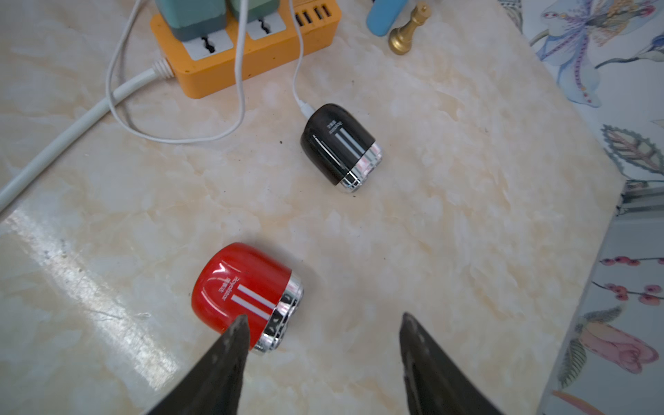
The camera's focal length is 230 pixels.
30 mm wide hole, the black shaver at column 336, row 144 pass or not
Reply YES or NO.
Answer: NO.
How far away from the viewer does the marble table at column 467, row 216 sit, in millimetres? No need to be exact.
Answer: 265 mm.
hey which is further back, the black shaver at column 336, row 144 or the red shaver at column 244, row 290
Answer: The black shaver.
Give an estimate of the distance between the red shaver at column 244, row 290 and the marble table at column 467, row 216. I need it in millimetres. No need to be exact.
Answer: 246 mm.
